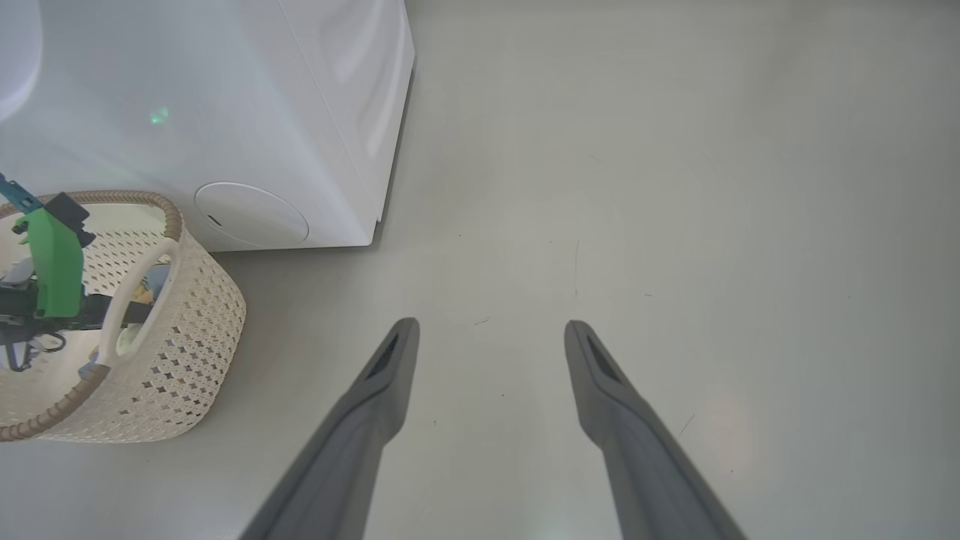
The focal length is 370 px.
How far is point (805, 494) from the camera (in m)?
0.255
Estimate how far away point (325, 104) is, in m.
0.300
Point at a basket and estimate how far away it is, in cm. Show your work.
Pixel: (138, 400)
Endpoints: (85, 441), (176, 209)
Apparent span = √((176 - 85)² + (441 - 209)²) = 249 px
Physical span ≈ 18.6 cm
Depth = focal length × physical span / apparent span = 370 × 18.6 / 249 = 27.6 cm
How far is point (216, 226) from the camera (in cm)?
37.5
